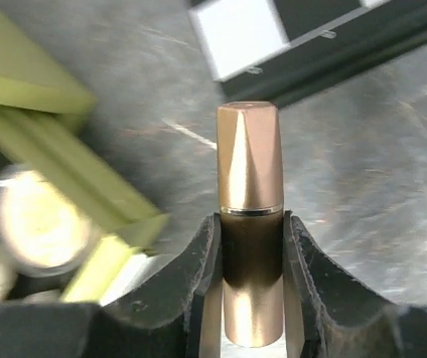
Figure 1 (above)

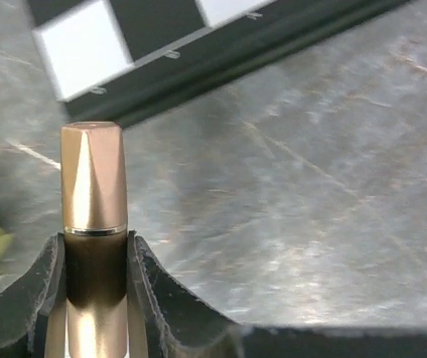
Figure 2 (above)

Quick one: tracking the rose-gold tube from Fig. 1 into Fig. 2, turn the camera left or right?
left
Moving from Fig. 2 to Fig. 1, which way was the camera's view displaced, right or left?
left
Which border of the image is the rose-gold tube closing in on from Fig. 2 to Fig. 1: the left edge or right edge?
right edge
